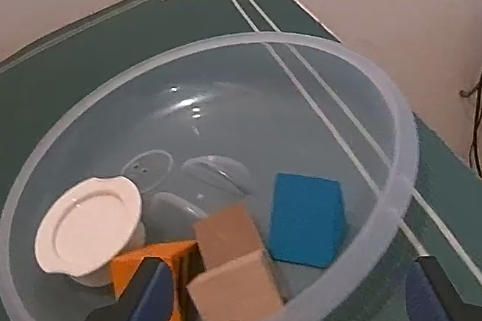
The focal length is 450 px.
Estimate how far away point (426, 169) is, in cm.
21.5
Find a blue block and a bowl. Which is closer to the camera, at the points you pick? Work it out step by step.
Blue block: at (308, 223), depth ≈ 18.7 cm
Bowl: at (202, 124), depth ≈ 27.9 cm
Depths: 18.7 < 27.9
Closer: blue block
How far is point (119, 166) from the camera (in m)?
0.266
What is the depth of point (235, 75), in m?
0.292
